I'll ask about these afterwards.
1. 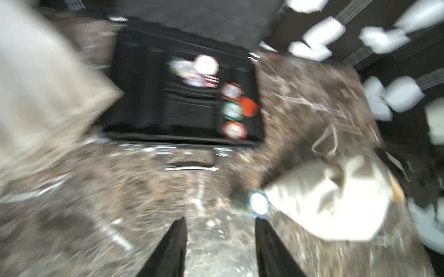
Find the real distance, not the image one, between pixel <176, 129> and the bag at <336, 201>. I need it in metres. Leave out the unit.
0.293
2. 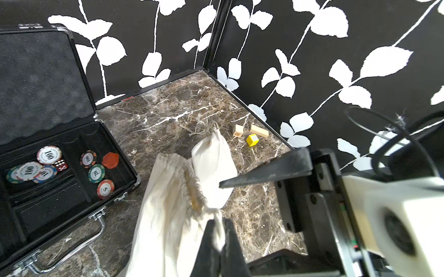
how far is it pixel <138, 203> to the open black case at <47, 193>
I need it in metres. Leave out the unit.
0.173
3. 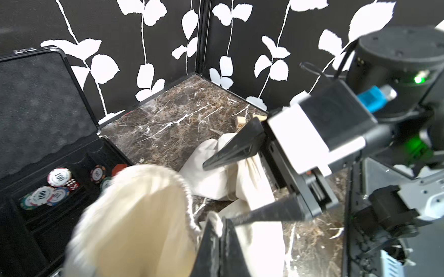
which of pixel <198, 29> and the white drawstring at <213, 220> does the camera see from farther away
pixel <198, 29>
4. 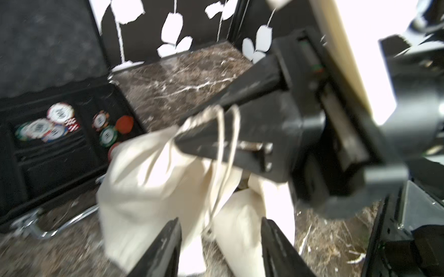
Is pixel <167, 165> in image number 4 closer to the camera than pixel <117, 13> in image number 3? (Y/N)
Y.
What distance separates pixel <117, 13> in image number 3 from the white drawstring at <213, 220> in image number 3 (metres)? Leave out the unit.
0.547
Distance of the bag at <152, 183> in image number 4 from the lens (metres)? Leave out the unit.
0.128
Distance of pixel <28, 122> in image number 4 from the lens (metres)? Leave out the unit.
0.323
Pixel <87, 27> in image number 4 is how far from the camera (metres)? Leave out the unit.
0.317
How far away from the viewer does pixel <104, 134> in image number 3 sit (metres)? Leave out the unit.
0.497
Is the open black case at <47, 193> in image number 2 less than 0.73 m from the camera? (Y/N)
Y.
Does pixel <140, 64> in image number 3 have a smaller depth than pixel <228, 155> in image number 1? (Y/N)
N.
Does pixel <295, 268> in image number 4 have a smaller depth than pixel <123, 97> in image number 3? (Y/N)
Y.
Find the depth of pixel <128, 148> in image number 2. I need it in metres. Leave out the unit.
0.468
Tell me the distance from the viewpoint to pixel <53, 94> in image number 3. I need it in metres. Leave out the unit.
0.342
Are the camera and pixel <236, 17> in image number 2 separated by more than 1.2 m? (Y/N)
N.
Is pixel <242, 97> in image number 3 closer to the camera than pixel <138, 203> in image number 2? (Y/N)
N.
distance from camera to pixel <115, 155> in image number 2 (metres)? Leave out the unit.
0.424
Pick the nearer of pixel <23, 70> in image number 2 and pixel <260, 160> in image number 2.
pixel <23, 70> in image number 2
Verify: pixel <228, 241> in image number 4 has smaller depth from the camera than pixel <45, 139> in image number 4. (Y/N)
Y.
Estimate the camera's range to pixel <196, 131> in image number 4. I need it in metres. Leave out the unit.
0.108
